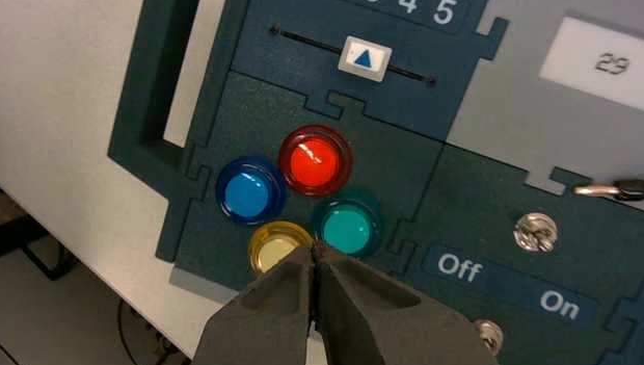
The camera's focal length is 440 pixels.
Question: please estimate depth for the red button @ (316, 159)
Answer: 194 mm

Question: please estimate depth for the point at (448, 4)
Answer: 184 mm

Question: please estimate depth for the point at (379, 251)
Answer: 207 mm

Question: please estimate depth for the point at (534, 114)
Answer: 190 mm

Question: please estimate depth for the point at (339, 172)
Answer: 196 mm

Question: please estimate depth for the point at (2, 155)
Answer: 303 mm

